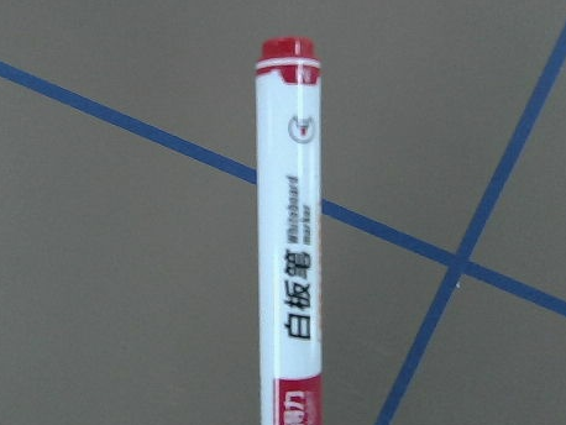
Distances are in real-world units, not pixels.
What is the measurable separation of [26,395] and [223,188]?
0.237 metres

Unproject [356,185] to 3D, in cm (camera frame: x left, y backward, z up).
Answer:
(-5.3, -41.9, 1.9)

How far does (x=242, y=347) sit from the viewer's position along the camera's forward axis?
0.443 meters

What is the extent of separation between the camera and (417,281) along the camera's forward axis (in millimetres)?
428

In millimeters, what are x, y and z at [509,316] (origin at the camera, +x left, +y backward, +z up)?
(-164, -429, -76)

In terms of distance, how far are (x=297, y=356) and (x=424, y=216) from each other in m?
0.301

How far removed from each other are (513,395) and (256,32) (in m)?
0.326

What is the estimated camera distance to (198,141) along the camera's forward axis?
16.49 inches

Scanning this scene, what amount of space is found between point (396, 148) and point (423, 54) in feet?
0.220

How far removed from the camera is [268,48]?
0.135 m

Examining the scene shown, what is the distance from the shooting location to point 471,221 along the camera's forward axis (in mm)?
420

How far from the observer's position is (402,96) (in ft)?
1.337

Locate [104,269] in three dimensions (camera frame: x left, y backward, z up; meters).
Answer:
(0.138, -0.438, -0.045)

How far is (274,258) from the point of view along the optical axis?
0.137 metres

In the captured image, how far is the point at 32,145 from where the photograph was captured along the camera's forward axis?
1.393 feet

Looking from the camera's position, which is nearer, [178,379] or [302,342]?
[302,342]

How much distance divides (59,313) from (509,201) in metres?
0.348

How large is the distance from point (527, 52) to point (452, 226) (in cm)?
12.9

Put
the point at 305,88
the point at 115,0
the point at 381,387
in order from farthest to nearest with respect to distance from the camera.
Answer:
1. the point at 381,387
2. the point at 115,0
3. the point at 305,88

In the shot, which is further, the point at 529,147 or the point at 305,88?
the point at 529,147

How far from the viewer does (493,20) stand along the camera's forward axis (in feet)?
1.301

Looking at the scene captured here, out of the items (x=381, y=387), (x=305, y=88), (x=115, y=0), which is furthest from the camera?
(x=381, y=387)

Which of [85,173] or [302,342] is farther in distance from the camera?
[85,173]
